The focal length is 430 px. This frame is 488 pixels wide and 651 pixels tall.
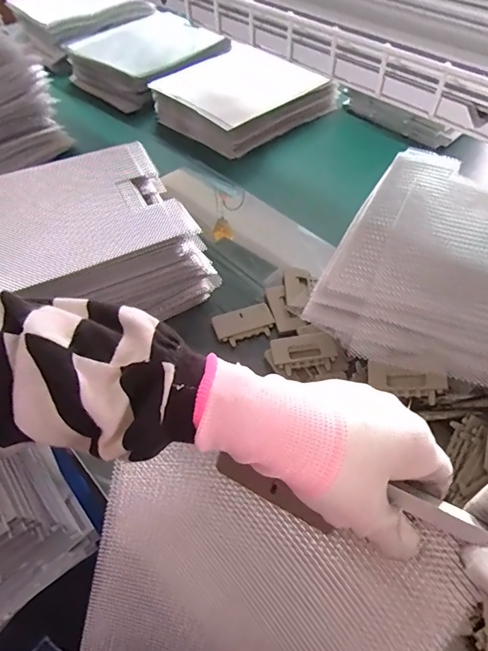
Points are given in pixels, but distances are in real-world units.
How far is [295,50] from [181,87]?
71.0cm

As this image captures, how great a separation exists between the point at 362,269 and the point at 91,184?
40.2cm

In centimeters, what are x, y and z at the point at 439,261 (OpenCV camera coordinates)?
(25.3, -8.3, 55.1)

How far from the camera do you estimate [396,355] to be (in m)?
0.51

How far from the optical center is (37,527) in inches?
24.08

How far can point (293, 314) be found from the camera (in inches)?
24.60

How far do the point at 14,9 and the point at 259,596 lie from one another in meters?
1.50

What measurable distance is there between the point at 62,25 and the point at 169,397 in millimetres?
1311

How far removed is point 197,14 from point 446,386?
463mm

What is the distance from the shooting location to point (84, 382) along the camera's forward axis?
0.664 feet

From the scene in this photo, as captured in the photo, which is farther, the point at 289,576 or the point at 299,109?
the point at 299,109

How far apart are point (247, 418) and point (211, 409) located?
0.056ft

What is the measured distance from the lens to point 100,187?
0.61 meters

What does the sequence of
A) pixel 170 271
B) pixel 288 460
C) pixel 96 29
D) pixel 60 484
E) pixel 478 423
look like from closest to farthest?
pixel 288 460
pixel 478 423
pixel 170 271
pixel 60 484
pixel 96 29

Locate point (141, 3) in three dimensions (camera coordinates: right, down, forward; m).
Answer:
(-0.304, -0.952, 1.261)

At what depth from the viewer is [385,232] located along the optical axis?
58.2cm

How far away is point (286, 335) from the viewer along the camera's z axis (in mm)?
612

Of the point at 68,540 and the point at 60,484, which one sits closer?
the point at 68,540

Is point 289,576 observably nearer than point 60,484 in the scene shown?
Yes

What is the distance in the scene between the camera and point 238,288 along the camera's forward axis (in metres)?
0.76

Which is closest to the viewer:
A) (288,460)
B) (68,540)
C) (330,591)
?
(288,460)

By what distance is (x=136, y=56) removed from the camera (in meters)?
1.05

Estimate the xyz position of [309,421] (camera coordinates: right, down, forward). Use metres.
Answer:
(0.031, 0.046, 0.204)
